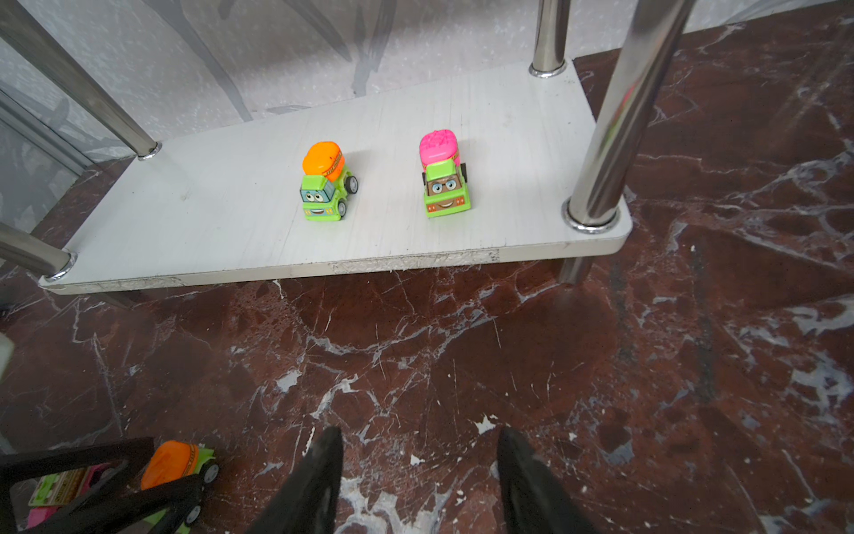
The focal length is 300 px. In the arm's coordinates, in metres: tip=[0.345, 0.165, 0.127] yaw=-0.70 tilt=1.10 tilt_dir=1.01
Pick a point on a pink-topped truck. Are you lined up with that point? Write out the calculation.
Pink-topped truck: pixel (60, 485)
Where the gripper would land, going straight down: (461, 467)
Error right in the image ~ -0.277 m
Error up in the image ~ -0.007 m
Image right, in the arm's axes = (cos(yaw), sin(yaw)) = (cos(-0.70), sin(-0.70)) = (0.765, -0.644)
Image up, in the arm's axes = (-sin(yaw), cos(yaw)) = (0.644, 0.765)
Move = error right * image right + error up * image up = -0.277 * (0.765, -0.644) + (-0.007) * (0.644, 0.765) = (-0.216, 0.173) m
Goal = tip + move = (0.345, 0.165) + (-0.216, 0.173) = (0.129, 0.338) m
Distance to move = sqrt((-0.216)**2 + 0.173**2) = 0.277 m
Lined up (within 0.02 m)? 0.277 >= 0.02, so no
